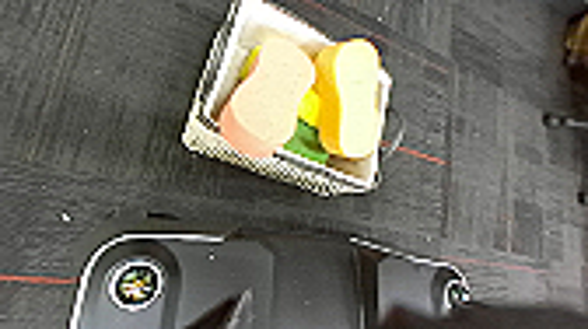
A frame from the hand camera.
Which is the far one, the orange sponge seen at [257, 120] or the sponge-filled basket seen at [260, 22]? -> sponge-filled basket
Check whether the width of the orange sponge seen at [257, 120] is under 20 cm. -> yes
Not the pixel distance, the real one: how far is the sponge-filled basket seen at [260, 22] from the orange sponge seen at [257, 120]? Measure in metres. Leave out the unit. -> 0.263
